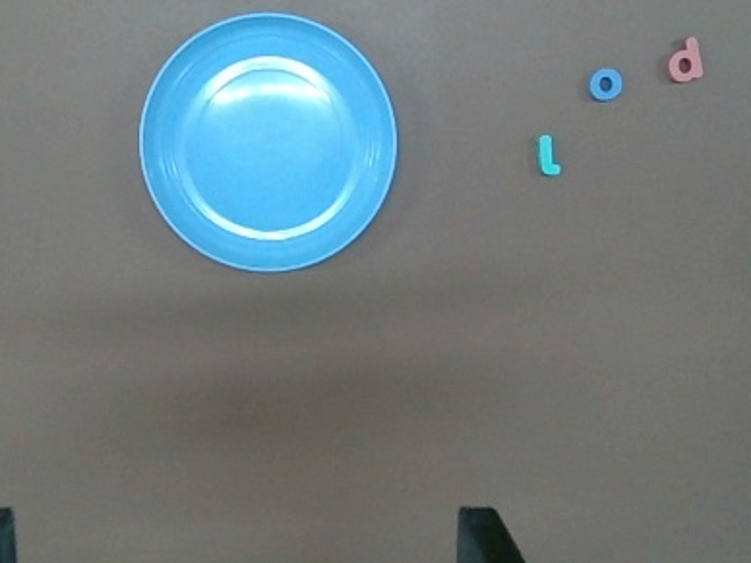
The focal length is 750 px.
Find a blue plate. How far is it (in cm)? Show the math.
Location: (270, 126)
Edges: (140, 142), (395, 142)
Apparent size = 395 - 140 = 255 px
Real size ≈ 19.7 cm
Distance = focal length × real size / apparent size = 750 × 19.7 / 255 = 57.9 cm
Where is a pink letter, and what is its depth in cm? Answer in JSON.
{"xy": [688, 62], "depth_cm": 58.5}
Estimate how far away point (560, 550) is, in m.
0.646
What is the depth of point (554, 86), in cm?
59.0
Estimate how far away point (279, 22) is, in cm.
56.7
